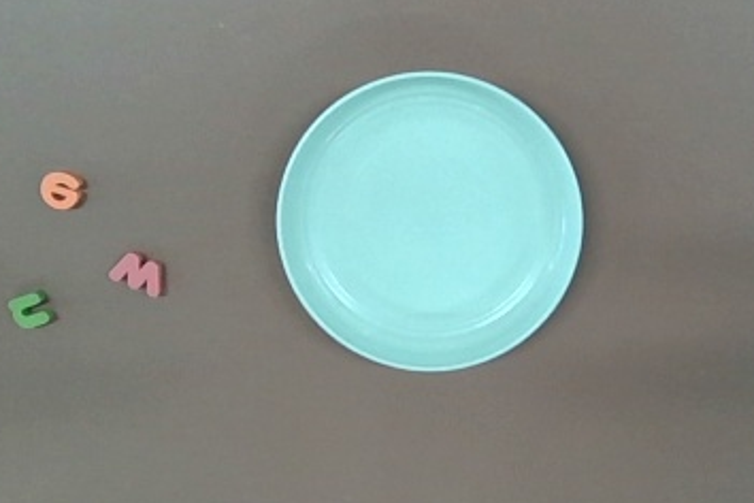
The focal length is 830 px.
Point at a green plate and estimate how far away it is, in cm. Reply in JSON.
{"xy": [429, 220], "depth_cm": 55.7}
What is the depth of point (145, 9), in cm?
53.0
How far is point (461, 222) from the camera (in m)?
0.557
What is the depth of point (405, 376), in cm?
59.0
